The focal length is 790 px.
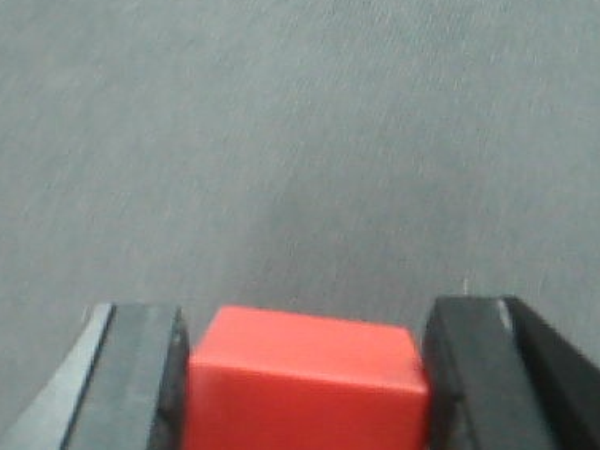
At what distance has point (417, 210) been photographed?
0.344 m

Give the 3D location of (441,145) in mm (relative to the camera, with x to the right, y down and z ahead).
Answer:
(65, -36, 357)

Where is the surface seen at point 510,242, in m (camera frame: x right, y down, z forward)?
(0.090, 0.007, 0.340)

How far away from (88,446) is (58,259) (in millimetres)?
249

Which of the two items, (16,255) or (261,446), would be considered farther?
(16,255)

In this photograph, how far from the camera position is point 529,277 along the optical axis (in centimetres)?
33.4

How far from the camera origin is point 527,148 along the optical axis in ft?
1.177

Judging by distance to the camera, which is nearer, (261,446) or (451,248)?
(261,446)

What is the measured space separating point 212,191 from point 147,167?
3.1 centimetres

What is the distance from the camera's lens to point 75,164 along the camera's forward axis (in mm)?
342

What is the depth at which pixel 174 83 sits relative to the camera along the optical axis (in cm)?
36.2

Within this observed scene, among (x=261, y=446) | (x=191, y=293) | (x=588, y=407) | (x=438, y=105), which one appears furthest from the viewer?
(x=438, y=105)

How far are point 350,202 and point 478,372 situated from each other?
24.5 cm

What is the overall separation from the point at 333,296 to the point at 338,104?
0.093 meters

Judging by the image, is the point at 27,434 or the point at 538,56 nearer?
the point at 27,434

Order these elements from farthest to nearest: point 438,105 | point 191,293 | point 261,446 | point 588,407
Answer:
point 438,105, point 191,293, point 261,446, point 588,407

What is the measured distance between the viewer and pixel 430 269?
33.4 centimetres

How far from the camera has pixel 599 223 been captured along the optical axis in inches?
13.60

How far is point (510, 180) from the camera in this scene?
0.352 meters

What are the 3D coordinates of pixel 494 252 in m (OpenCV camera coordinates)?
(0.083, 0.011, 0.338)

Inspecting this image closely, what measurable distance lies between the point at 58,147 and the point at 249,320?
0.244m

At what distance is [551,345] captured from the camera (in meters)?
0.104

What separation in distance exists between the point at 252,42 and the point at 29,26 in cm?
10.6
